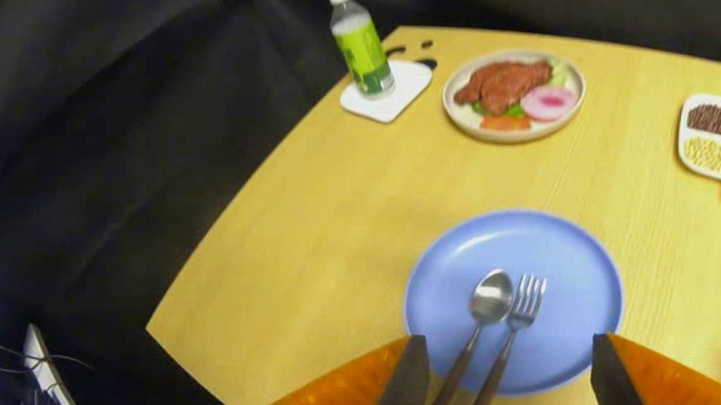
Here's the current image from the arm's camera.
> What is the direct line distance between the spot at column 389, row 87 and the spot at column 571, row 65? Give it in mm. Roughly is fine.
296 mm
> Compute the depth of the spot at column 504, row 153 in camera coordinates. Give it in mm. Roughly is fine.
497 mm
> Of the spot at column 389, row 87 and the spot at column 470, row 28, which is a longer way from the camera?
The spot at column 470, row 28
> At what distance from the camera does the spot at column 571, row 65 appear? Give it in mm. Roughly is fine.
526 mm
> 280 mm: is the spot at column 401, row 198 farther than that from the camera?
Yes
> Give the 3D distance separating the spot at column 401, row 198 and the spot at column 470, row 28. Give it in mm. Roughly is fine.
506 mm
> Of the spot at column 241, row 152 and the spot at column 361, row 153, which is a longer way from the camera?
The spot at column 241, row 152
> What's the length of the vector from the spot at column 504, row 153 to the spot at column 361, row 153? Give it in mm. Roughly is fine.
209 mm
